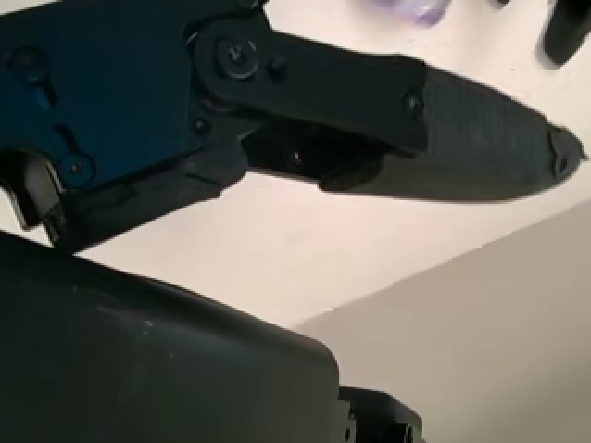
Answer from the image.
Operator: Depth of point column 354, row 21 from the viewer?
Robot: 42.4 cm.
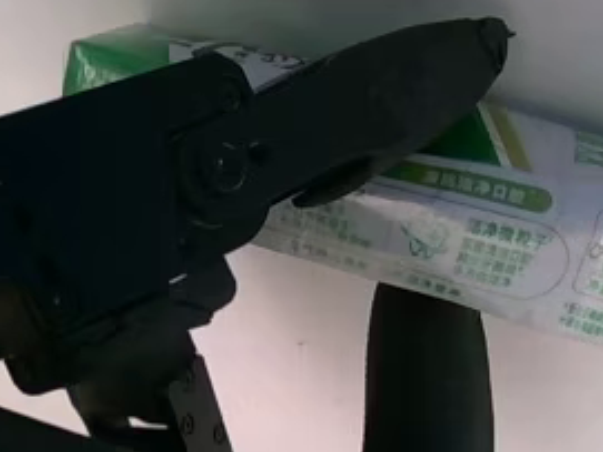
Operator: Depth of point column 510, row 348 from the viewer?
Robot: 22.2 cm.
